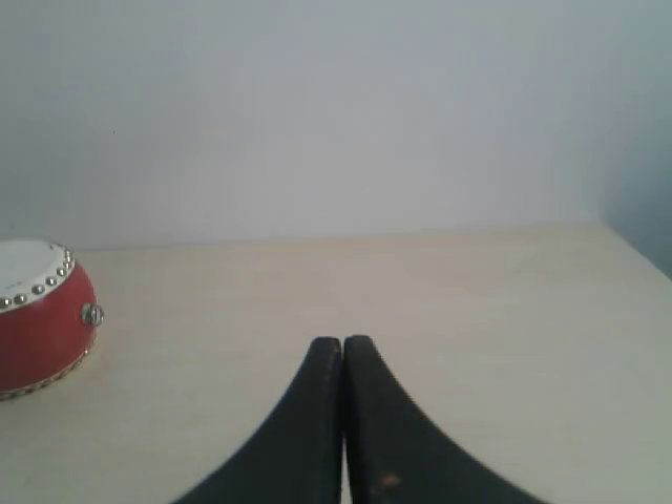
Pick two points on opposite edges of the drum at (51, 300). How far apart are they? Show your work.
Actual size ≈ 12.8 cm
Edge pixels: (51, 243), (51, 382)
Apparent size = 382 - 243 = 139 px
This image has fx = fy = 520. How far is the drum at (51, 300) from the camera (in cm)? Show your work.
Distance = focal length × actual size / apparent size = 520 × 12.8 / 139 = 47.9 cm
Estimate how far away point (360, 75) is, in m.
0.559
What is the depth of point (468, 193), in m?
0.656
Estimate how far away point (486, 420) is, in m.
0.417
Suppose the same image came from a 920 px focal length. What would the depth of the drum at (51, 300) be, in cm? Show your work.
Distance = focal length × actual size / apparent size = 920 × 12.8 / 139 = 84.7 cm
